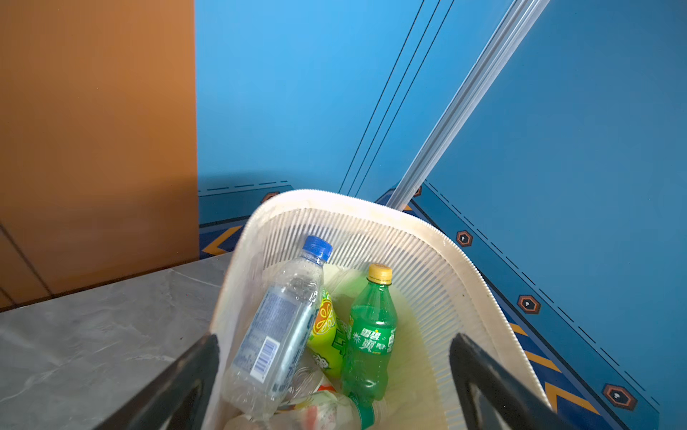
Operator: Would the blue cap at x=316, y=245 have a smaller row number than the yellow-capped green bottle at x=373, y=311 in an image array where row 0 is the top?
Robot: Yes
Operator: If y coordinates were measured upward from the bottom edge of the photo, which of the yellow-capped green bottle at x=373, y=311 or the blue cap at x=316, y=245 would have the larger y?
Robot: The blue cap
